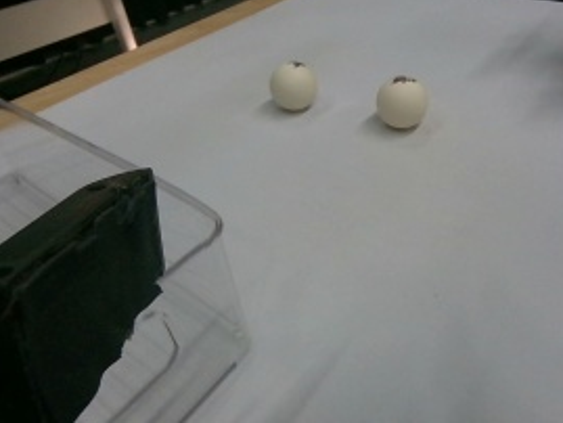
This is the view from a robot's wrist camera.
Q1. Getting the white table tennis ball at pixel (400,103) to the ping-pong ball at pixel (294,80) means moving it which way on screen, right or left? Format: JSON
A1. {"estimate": "left"}

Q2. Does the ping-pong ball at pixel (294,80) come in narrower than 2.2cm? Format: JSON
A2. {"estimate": false}

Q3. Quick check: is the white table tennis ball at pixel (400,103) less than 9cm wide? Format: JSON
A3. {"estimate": true}

